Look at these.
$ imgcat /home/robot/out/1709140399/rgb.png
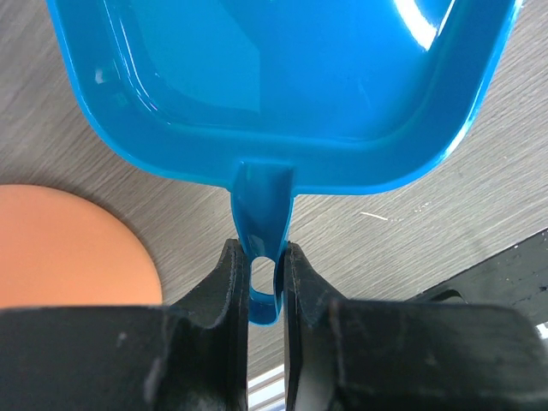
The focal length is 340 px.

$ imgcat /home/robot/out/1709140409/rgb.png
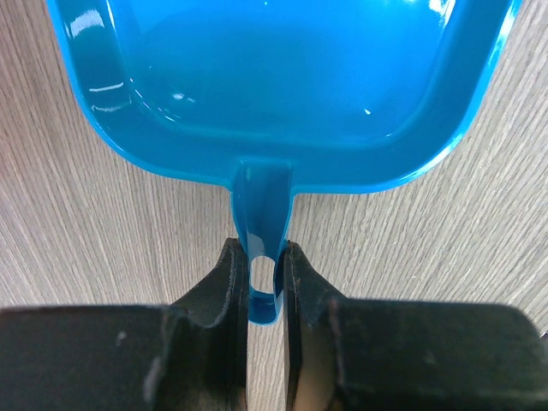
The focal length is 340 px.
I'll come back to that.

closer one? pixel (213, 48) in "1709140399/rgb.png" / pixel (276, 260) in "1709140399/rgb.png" Pixel (213, 48) in "1709140399/rgb.png"
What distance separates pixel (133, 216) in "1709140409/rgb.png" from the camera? Approx. 0.181 meters
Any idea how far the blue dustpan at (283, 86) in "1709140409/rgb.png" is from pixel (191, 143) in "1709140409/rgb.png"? Approx. 0.038 meters
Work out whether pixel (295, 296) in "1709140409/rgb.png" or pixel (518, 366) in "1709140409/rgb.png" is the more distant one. Pixel (295, 296) in "1709140409/rgb.png"
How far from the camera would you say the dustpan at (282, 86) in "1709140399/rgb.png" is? Approx. 0.113 meters
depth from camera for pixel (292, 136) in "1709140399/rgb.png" Approx. 0.120 meters
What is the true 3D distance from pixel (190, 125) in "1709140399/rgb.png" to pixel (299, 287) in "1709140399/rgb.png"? Approx. 0.070 meters
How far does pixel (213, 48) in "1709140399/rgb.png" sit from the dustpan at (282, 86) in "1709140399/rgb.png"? Approx. 0.025 meters
